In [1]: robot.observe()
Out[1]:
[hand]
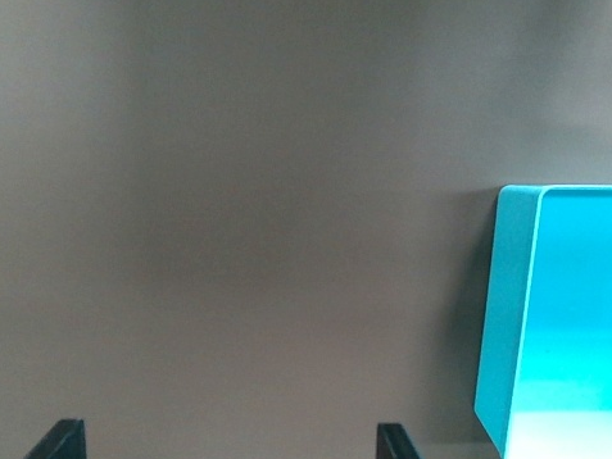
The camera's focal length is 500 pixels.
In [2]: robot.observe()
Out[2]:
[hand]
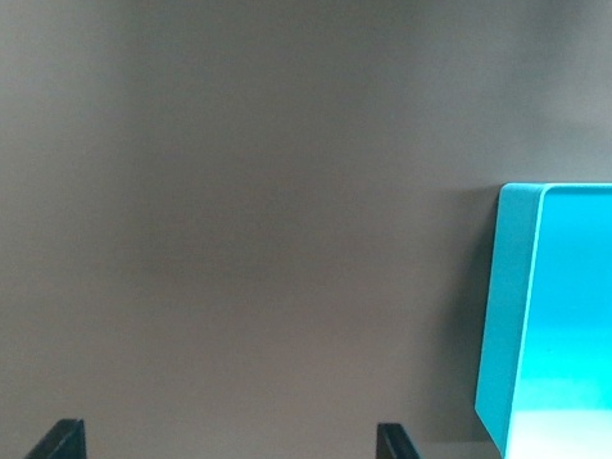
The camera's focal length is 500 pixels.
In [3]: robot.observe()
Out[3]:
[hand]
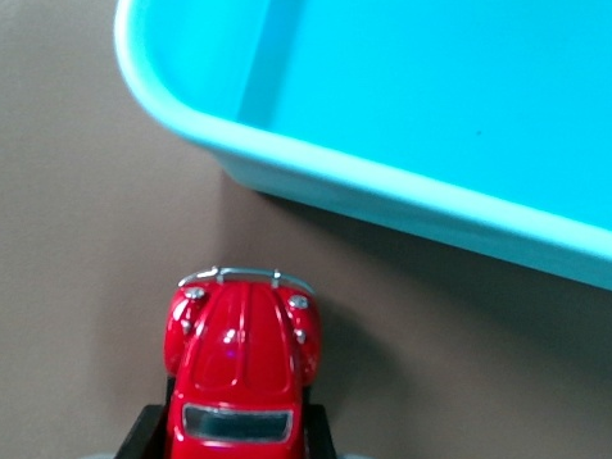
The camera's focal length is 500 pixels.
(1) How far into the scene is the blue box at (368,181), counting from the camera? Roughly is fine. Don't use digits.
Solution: four inches
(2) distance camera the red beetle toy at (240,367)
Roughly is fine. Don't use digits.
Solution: five inches
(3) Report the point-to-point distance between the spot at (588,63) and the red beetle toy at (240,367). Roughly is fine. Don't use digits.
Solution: seven inches
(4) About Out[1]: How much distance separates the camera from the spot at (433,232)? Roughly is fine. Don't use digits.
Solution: twenty-two inches
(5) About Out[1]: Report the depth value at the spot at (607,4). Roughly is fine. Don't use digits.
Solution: twenty-one inches
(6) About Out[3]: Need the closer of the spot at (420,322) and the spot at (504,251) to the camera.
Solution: the spot at (504,251)
